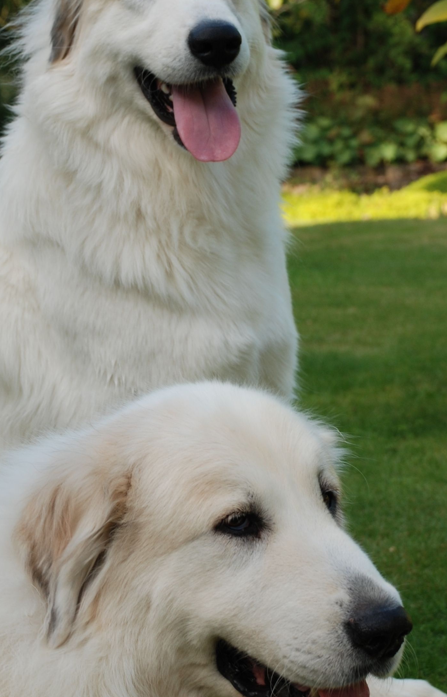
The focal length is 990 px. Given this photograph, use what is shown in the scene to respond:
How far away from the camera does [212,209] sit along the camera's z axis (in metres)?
3.28

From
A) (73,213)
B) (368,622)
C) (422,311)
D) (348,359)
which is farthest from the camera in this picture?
(422,311)

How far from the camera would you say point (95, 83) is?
324 centimetres

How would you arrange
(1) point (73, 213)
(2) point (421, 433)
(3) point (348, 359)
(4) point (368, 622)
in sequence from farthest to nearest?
1. (3) point (348, 359)
2. (2) point (421, 433)
3. (1) point (73, 213)
4. (4) point (368, 622)

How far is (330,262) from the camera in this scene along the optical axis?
9.98 metres

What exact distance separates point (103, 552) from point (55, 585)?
117 mm

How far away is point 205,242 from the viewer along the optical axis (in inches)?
129

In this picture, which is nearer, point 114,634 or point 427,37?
point 114,634

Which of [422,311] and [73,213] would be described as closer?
[73,213]

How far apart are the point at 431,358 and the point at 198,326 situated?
154 inches

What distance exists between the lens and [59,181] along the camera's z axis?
3279 mm

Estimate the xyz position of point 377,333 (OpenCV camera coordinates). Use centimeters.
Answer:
(117, -11, 754)

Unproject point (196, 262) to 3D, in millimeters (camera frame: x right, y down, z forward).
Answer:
(-88, -281, 3240)

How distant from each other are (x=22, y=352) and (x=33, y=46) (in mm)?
1154

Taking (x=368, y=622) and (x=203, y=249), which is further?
(x=203, y=249)

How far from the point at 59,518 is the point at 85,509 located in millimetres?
61

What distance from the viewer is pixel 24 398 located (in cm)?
324

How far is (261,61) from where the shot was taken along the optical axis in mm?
3401

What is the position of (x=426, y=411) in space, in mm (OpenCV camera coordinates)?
(1169, 364, 5736)

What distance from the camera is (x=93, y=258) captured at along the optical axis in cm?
320

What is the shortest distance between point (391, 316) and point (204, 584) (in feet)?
20.6

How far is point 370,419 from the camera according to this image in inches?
219

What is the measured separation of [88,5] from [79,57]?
175mm
